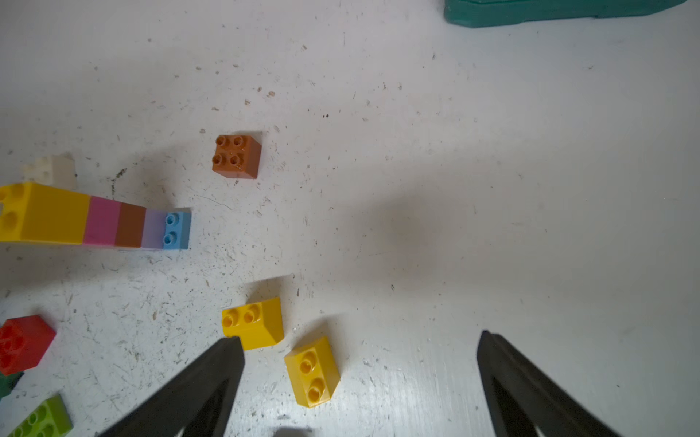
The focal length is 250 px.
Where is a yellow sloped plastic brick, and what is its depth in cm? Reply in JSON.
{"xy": [251, 322], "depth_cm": 17.3}
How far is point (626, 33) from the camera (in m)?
0.208
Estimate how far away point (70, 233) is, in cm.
15.8
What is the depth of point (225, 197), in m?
0.231
